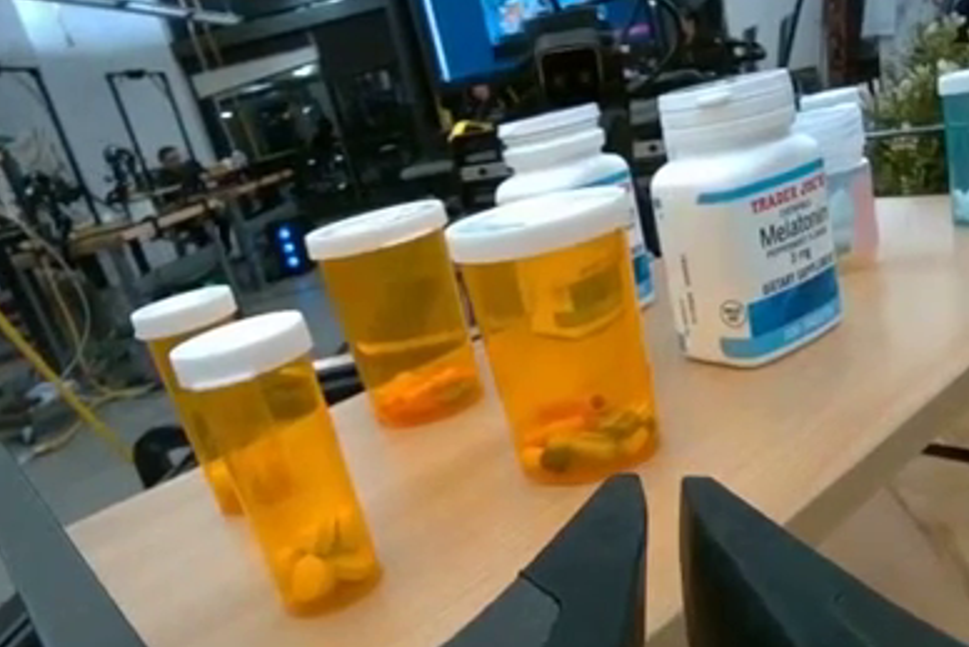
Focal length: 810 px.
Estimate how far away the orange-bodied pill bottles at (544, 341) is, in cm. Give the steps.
Actual span: about 4.1 cm
Edges: (486, 352), (643, 323)
Span in pixels = sqrt((643 - 486)^2 + (352 - 323)^2) = 160 px
Distance = focal length * actual span / span in pixels = 810 * 4.1 / 160 = 20.8 cm
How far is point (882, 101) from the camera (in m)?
0.56
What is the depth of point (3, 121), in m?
4.46
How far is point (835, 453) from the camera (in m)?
0.20
